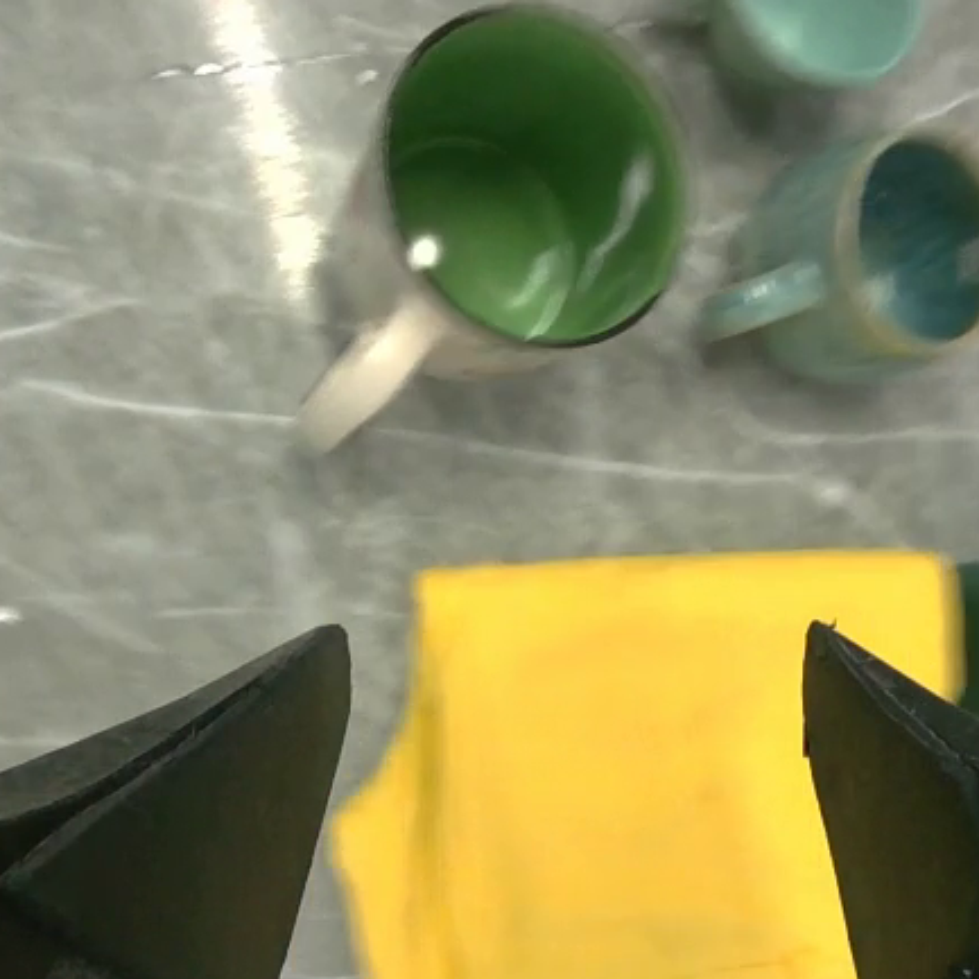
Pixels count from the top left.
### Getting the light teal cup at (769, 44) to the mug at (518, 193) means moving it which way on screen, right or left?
left

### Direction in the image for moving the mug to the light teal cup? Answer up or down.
up

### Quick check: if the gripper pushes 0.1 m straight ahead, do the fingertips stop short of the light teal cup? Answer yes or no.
Yes

